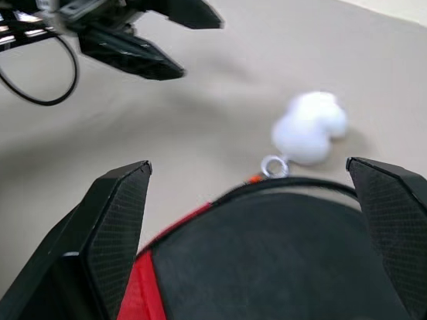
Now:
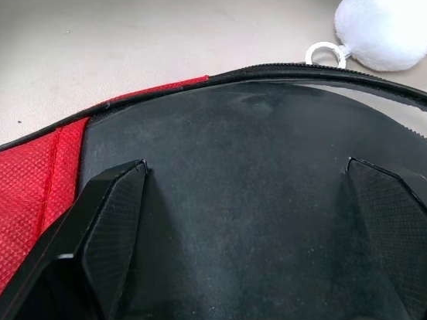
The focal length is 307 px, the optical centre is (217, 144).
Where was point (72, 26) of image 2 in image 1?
hidden
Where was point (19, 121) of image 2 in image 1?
hidden
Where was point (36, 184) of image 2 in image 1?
[130, 299]
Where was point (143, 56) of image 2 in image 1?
[157, 194]
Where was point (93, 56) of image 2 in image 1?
hidden
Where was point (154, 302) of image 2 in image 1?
out of view
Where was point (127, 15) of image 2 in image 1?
hidden
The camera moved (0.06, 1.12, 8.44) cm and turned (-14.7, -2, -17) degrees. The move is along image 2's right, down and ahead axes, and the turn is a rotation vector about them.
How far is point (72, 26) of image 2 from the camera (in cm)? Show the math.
In image 1: hidden, so can't triangulate
Estimated depth: about 17.9 cm
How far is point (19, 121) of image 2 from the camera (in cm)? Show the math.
In image 1: hidden, so can't triangulate
Estimated depth: about 13.9 cm
